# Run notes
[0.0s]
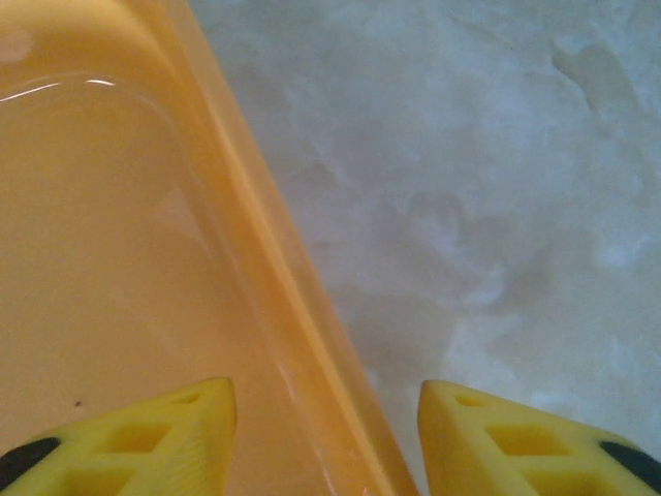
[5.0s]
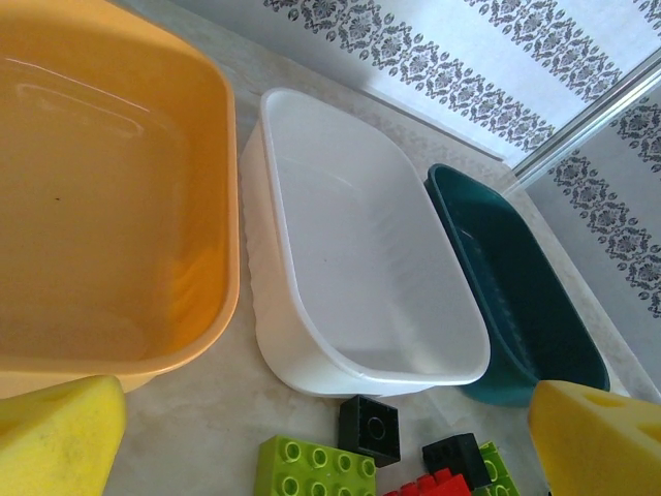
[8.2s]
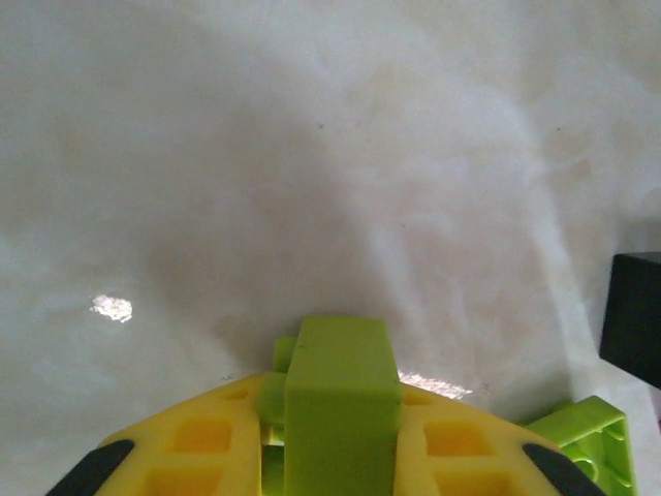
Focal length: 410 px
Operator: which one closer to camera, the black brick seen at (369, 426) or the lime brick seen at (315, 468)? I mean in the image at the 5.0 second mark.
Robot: lime brick
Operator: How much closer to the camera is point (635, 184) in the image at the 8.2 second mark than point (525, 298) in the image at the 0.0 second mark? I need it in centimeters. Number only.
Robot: 5.0
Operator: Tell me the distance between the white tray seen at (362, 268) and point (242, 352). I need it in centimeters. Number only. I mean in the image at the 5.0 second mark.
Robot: 14.3
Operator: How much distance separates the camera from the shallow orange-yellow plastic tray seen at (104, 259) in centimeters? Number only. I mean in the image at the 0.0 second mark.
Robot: 13.8
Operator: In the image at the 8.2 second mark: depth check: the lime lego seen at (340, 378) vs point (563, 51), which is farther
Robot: point (563, 51)
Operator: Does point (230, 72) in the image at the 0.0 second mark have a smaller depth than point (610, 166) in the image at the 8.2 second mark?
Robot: no
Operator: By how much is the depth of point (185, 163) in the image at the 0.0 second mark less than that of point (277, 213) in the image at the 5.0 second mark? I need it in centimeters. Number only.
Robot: 8.7
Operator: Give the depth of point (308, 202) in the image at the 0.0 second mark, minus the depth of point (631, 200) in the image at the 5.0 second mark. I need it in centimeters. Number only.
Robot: -56.1
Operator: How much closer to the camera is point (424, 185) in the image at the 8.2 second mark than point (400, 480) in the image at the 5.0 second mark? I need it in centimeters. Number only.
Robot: 15.6
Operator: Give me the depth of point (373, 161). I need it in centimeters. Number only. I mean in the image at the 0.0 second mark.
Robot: 16.0
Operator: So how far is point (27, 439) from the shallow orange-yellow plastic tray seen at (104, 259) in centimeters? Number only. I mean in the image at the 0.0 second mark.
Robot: 6.2
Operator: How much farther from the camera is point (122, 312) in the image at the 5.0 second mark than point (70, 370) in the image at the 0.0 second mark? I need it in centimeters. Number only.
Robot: 8.0
